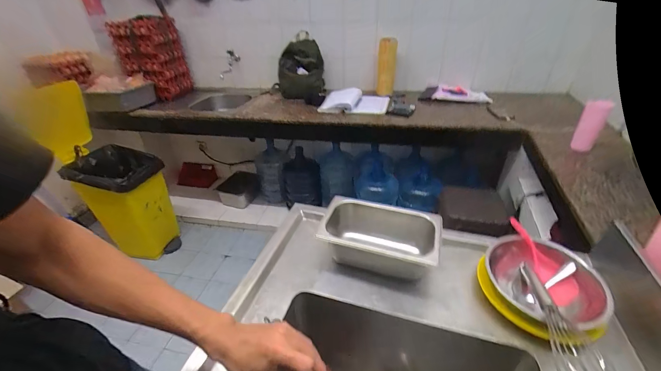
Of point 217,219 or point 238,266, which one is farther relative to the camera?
point 217,219

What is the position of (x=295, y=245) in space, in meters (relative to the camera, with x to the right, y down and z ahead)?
(-0.093, 0.160, 0.753)

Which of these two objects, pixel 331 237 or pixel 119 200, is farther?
pixel 119 200

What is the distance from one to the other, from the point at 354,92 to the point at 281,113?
18.55 inches

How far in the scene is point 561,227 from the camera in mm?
946

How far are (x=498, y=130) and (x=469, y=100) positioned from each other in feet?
1.293

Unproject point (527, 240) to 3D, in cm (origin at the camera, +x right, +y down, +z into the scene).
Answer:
(43.7, 12.2, 62.8)

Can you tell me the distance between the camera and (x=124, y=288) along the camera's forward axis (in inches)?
13.91

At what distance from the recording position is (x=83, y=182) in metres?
1.429

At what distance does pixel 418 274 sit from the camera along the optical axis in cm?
62.4

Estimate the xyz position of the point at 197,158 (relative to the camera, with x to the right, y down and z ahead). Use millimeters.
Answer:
(-1172, -242, 2492)

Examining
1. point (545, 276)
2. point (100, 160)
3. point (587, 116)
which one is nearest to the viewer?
point (545, 276)

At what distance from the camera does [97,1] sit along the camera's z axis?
1682mm

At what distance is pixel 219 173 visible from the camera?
2460 millimetres

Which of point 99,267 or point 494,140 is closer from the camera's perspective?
point 99,267

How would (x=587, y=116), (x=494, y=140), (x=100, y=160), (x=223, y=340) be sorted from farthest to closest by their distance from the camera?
(x=100, y=160) > (x=494, y=140) > (x=587, y=116) > (x=223, y=340)

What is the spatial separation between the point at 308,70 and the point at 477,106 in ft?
3.353

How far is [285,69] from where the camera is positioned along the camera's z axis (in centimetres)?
177.5

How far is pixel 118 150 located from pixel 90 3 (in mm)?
907

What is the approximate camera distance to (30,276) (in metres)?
0.315

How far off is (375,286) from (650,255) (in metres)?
0.525

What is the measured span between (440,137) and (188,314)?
1.477 metres

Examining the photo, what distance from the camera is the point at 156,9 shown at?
1.691 metres
